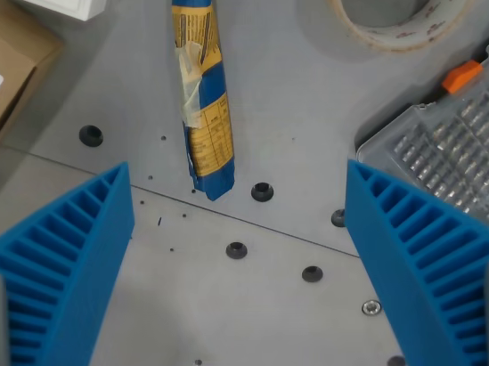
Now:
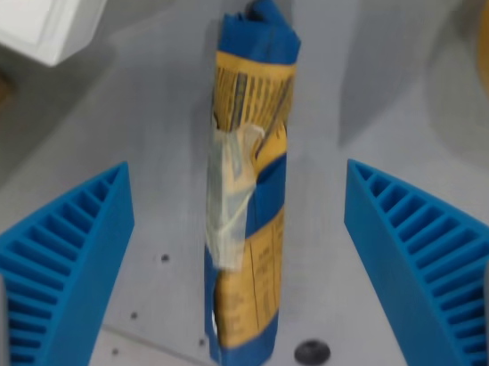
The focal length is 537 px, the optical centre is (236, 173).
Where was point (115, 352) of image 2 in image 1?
[142, 202]
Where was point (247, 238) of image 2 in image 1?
[201, 109]
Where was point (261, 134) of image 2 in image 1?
[200, 48]
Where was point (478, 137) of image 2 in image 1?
[333, 39]
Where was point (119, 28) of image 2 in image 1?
[118, 0]
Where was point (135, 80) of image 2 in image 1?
[131, 29]
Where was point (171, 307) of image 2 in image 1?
[172, 170]
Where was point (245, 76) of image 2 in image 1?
[184, 15]
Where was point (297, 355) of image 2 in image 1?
[254, 195]
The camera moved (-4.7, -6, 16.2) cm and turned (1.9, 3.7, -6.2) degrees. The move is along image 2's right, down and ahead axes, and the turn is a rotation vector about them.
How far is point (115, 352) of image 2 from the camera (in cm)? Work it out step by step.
Match in image 1: (142, 202)
Lens distortion: small
Without the rotation = (142, 202) rotated by (-1.9, -3.7, 6.2) degrees = (102, 208)
Disparity in y = 208 - 352 = -144 px
Pixels from centre = 208 - 173 = 35 px
Depth = (focal length * move down - pixels from centre * move ahead) / disparity = (537 * (-6) - 35 * 16.2) / (-144) = (-3222 - 567) / (-144) = -3789 / (-144) = 26.3 cm
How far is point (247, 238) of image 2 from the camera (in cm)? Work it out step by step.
Match in image 1: (201, 109)
Lens distortion: small
Without the rotation = (201, 109) rotated by (-1.9, -3.7, 6.2) degrees = (172, 121)
Disparity in y = 121 - 238 = -117 px
Pixels from centre = 121 - 173 = -52 px
Depth = (focal length * move down - pixels from centre * move ahead) / disparity = (537 * (-6) - (-52) * 16.2) / (-117) = (-3222 - (-842.4)) / (-117) = -2379.6 / (-117) = 20.3 cm
